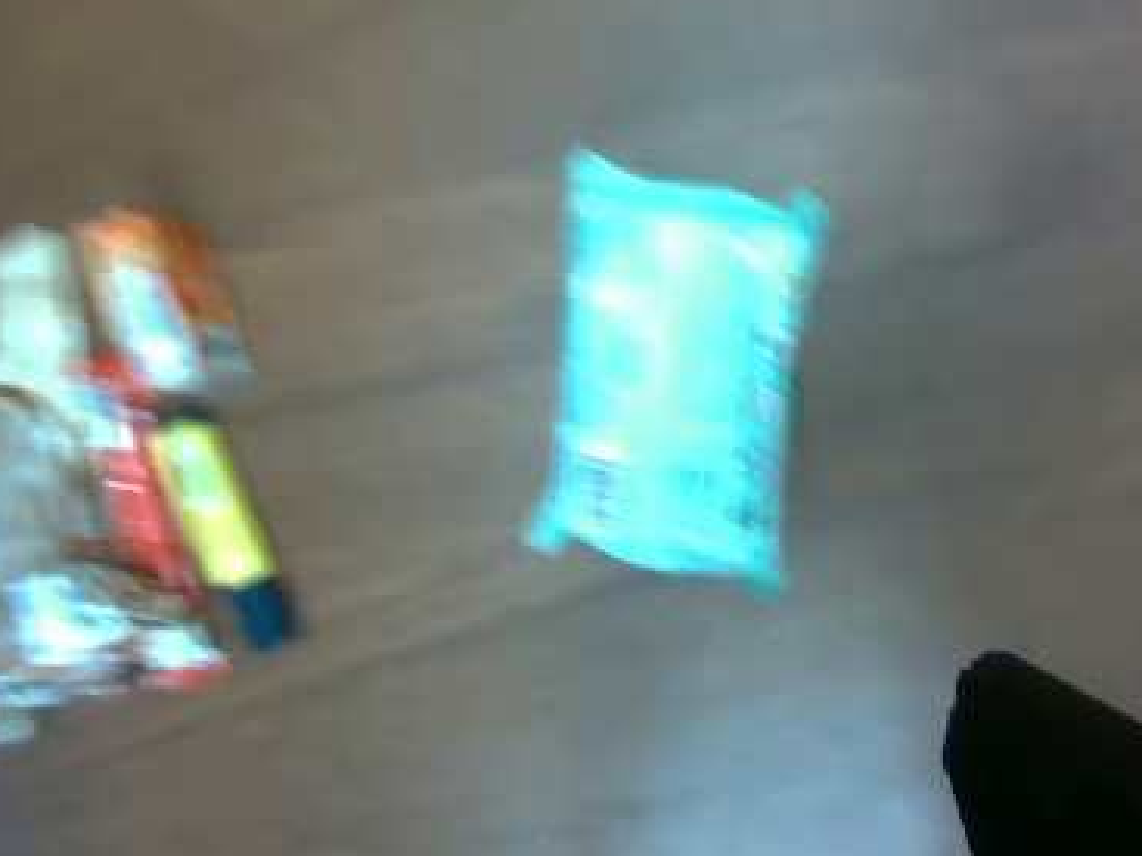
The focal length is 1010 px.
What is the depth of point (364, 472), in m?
0.450
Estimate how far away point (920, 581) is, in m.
0.396
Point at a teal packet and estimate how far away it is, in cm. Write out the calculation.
Position in the image: (690, 258)
Edges: (652, 570), (696, 185)
Span in the image = sqrt((696 - 652)**2 + (570 - 185)**2) = 388 px
Real span ~ 12.2 cm
Distance from the camera = focal length * real span / span in the image = 1010 * 12.2 / 388 = 31.8 cm
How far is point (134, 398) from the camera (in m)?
0.470
